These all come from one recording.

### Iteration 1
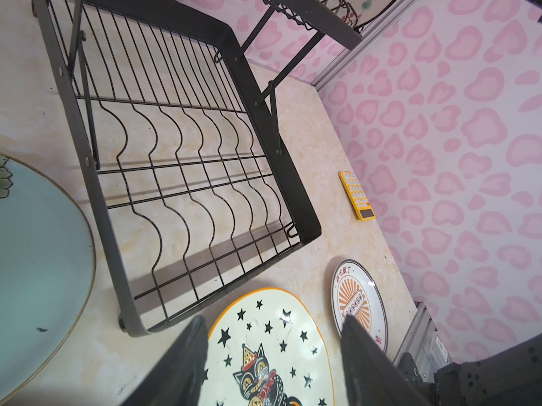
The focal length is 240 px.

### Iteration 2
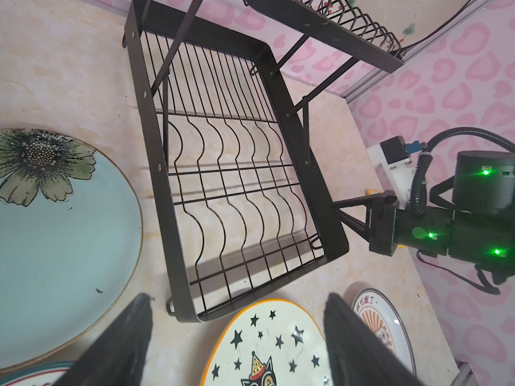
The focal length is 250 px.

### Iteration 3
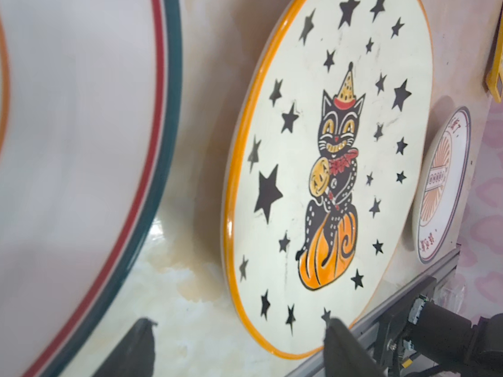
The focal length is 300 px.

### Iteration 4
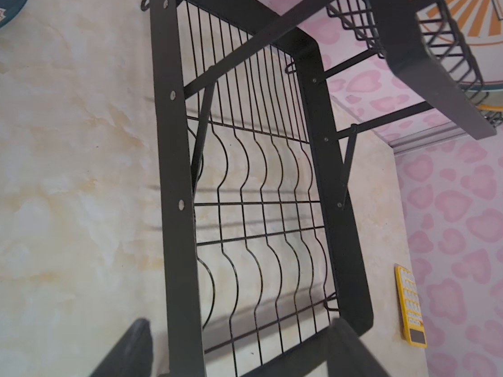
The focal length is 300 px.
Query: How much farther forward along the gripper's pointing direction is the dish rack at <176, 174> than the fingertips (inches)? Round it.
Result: Along where the gripper points, the separation between its tips and the dish rack at <176, 174> is 7 inches.
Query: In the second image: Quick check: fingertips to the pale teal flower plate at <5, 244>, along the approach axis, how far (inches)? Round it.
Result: The forward distance from the fingertips along the gripper's axis to the pale teal flower plate at <5, 244> is 5 inches.
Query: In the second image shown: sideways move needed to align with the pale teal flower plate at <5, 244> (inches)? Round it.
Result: With respect to the gripper tips, the lateral displacement of the pale teal flower plate at <5, 244> is 8 inches left.
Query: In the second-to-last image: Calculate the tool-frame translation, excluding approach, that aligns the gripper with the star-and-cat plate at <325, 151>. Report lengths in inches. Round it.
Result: To face the star-and-cat plate at <325, 151> head-on, the hand should translate 2 inches right and 0 inches up.
